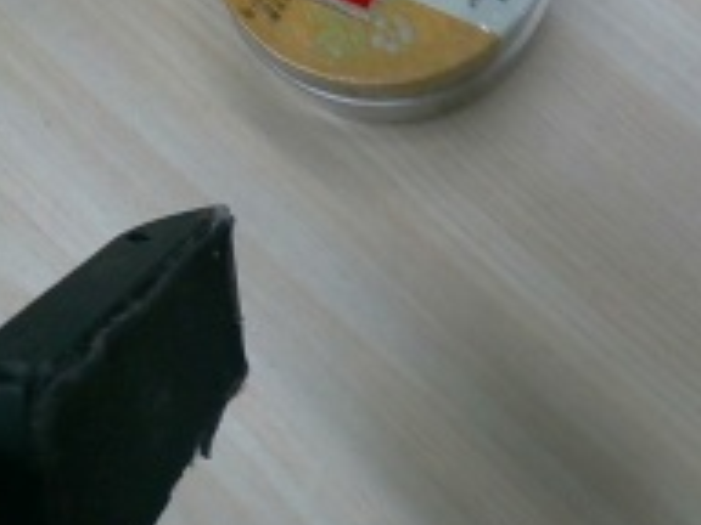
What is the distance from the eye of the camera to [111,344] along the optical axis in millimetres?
74

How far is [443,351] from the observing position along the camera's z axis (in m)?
0.165

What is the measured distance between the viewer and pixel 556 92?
168 mm

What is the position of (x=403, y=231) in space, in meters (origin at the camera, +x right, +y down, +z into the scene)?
(0.012, -0.007, 0.170)

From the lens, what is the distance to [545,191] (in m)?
0.165

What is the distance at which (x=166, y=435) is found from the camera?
0.275ft

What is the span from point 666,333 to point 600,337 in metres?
0.014

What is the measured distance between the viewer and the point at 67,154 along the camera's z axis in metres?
0.188

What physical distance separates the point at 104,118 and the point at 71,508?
132 mm

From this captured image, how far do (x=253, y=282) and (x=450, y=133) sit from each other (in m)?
0.052

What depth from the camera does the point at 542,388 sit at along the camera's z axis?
6.28 inches

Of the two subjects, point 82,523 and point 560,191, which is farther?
point 560,191

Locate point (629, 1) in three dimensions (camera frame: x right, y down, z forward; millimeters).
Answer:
(63, -59, 168)

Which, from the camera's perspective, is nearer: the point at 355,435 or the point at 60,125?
the point at 355,435

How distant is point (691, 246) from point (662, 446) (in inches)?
1.63

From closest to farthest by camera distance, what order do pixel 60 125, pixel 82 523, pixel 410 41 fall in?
pixel 82 523, pixel 410 41, pixel 60 125

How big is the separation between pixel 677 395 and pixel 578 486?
27 millimetres

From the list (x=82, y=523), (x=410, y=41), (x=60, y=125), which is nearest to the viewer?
(x=82, y=523)

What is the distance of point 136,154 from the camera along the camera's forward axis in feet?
0.606

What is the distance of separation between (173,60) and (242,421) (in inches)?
3.19

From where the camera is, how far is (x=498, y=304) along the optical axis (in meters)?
0.164

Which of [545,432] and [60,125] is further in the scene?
[60,125]

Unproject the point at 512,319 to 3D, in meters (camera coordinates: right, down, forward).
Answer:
(0.034, 0.012, 0.163)
